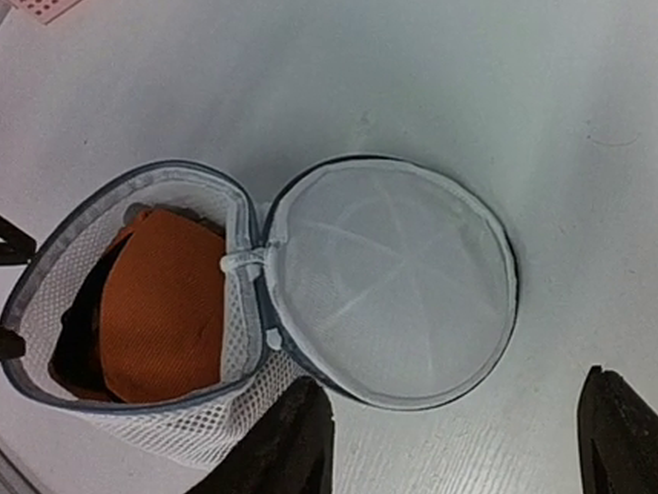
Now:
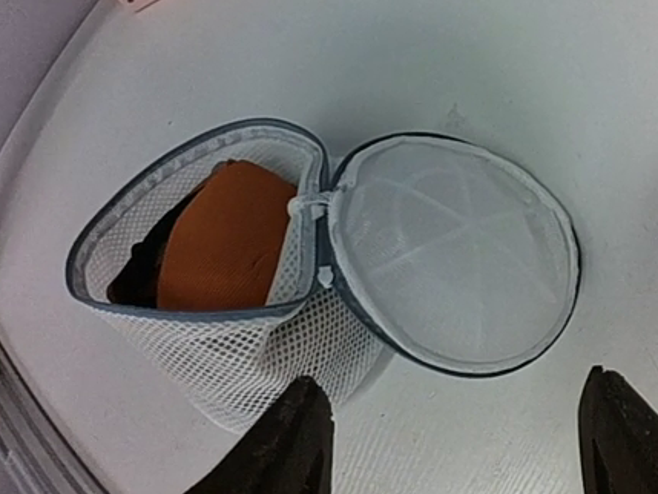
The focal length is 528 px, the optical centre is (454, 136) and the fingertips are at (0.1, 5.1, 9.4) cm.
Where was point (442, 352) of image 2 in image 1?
[397, 393]
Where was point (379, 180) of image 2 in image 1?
[311, 225]
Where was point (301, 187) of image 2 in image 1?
[230, 241]
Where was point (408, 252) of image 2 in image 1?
[351, 301]
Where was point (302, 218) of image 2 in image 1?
[239, 281]
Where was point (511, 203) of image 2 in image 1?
[443, 219]
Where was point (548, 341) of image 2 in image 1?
[495, 358]
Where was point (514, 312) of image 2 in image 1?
[458, 337]
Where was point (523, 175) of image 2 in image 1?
[451, 185]
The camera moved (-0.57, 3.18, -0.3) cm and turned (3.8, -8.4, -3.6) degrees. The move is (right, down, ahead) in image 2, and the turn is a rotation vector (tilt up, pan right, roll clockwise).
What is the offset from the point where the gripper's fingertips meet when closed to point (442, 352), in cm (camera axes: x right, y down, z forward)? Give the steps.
Match in image 1: (397, 393)
Lens distortion: too large to triangulate
Depth by eye: about 24.6 cm
Right of the camera: about -0.6 cm
Down from the camera: about 10.6 cm
From the fingertips = (right, down, depth) - fingertips = (-0.6, 10.6, 24.6) - (0.1, 5.1, 9.4) = (-0.7, 5.5, 15.2) cm
Between the fingers? no
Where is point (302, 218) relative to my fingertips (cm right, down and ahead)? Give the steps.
Match in image 1: (239, 281)
Lens distortion: too large to triangulate
Depth by eye: about 26.9 cm
Right of the camera: about -8.0 cm
Down from the camera: about 4.3 cm
From the fingertips = (right, down, depth) - fingertips = (-8.0, 4.3, 26.9) - (0.1, 5.1, 9.4) = (-8.1, -0.8, 17.5) cm
Between the fingers? no
